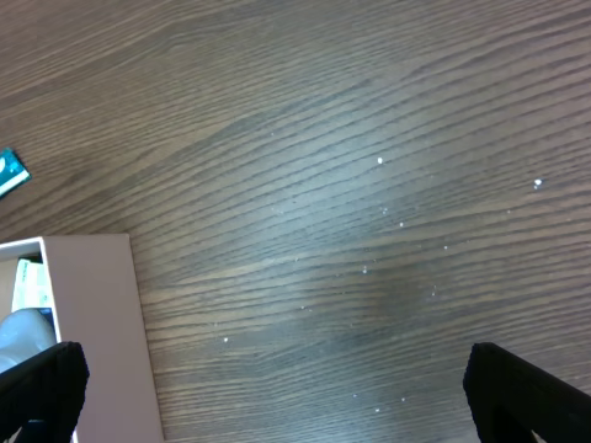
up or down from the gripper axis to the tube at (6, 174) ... Down
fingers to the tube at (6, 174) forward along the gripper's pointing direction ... 28.4 centimetres
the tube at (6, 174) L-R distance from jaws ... Left by 25.0 centimetres
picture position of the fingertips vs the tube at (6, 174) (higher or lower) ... Lower
